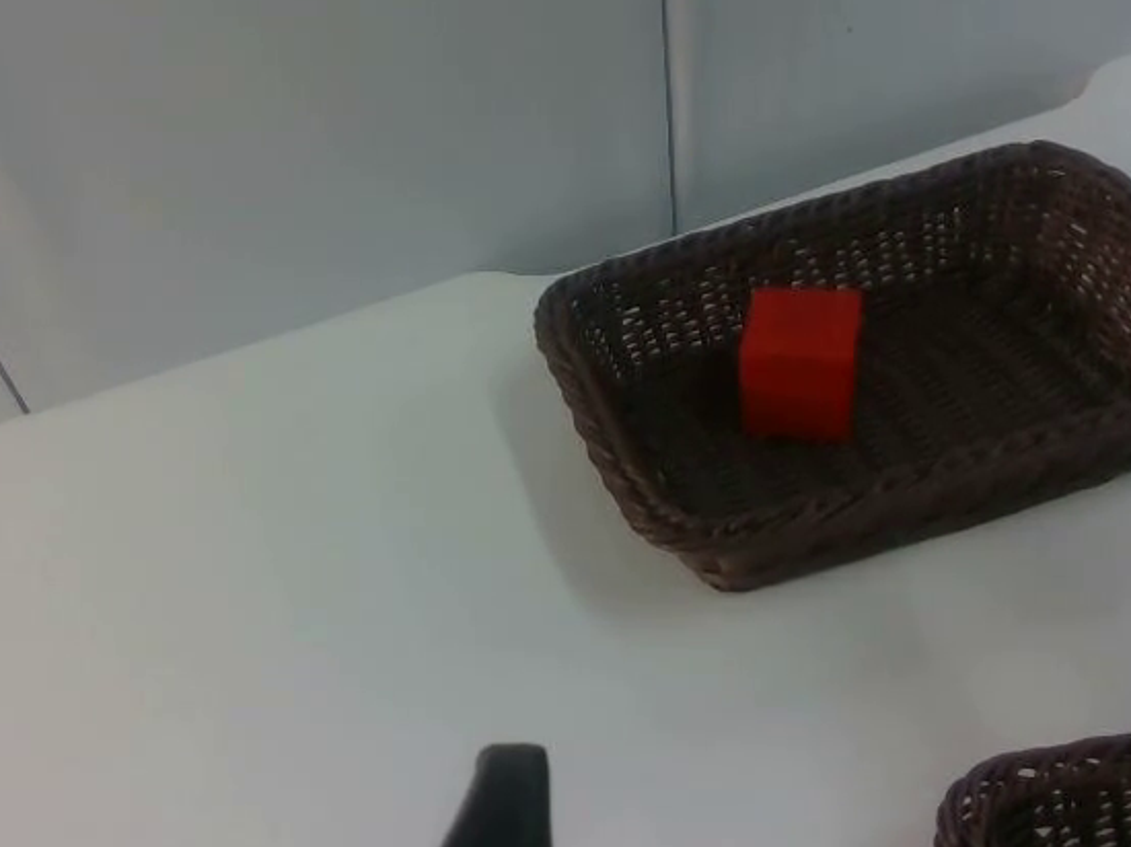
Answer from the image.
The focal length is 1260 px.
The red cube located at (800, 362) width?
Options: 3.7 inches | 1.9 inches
1.9 inches

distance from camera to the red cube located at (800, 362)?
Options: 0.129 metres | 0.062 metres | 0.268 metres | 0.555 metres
0.555 metres

